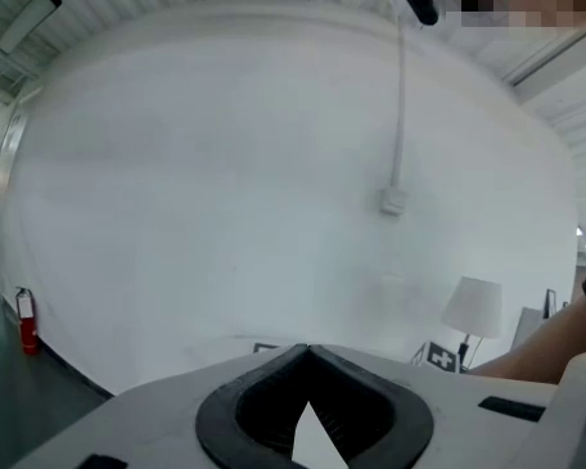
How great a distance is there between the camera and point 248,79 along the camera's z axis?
72.1cm

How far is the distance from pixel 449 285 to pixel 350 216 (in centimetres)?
52.2

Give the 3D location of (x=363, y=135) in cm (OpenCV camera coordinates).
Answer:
(26.9, -39.2, 69.7)

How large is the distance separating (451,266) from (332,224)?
54.5 cm

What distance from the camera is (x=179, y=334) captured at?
0.67 metres

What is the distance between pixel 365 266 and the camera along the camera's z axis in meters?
0.67

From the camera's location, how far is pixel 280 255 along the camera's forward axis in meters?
0.68

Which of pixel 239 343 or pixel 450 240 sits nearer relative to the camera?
pixel 239 343

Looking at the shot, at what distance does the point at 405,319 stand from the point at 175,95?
138.0cm

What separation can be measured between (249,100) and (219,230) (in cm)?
54.0

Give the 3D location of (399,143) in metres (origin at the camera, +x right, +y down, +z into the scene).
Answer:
(0.423, -0.376, 0.693)

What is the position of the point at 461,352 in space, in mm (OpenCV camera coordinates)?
(569, 393, 455)

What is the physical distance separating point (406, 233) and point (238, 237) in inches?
24.62

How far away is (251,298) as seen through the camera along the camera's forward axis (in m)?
0.67

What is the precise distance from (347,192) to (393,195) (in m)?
0.17

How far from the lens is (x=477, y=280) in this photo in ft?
1.47

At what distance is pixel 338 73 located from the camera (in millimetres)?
717

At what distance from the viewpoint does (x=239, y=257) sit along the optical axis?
26.73 inches

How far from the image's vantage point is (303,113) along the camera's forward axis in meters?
0.71
